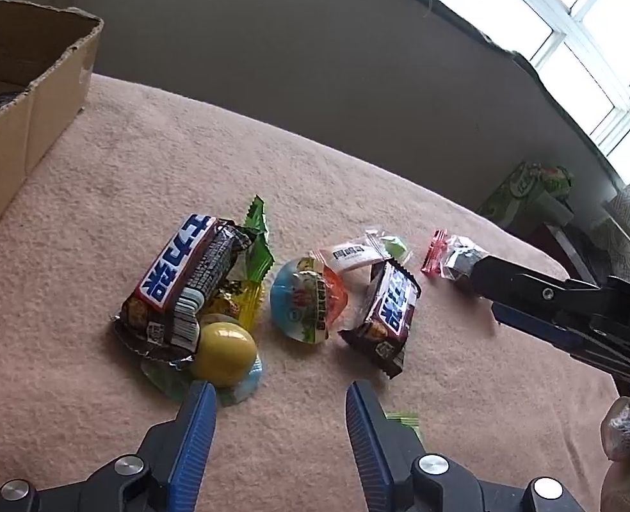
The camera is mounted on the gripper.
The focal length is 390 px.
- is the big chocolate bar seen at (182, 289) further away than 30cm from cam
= no
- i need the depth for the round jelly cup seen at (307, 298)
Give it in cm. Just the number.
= 18.7
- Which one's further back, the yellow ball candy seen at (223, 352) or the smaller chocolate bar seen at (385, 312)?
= smaller chocolate bar
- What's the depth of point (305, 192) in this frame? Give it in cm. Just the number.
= 27.6
